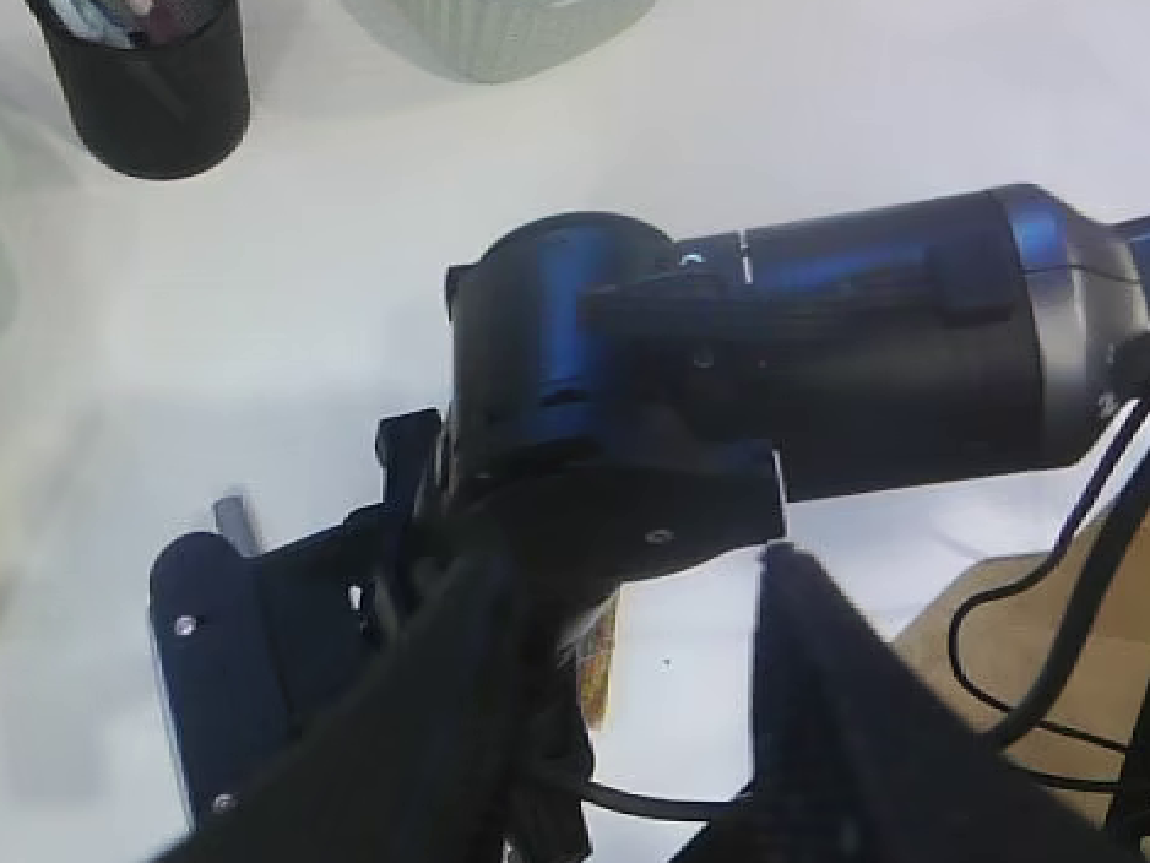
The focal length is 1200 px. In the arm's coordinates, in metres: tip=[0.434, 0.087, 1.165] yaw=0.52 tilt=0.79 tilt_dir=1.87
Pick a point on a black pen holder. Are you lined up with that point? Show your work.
Black pen holder: pixel (140, 55)
Spot straight below the gripper: (405, 784)
Offset right in the picture ~ -0.128 m
Offset up in the picture ~ 0.265 m
Picture right, in the arm's axes = (cos(yaw), sin(yaw)) = (cos(0.52), sin(0.52)) = (0.868, 0.497)
Picture up, in the arm's axes = (-sin(yaw), cos(yaw)) = (-0.497, 0.868)
Move = offset right * picture right + offset up * picture up = -0.128 * (0.868, 0.497) + 0.265 * (-0.497, 0.868) = (-0.243, 0.166) m
Goal = tip + move = (0.434, 0.087) + (-0.243, 0.166) = (0.191, 0.253) m
Distance to move = sqrt((-0.243)**2 + 0.166**2) = 0.294 m
Lined up (within 0.02 m)? 0.294 >= 0.02, so no
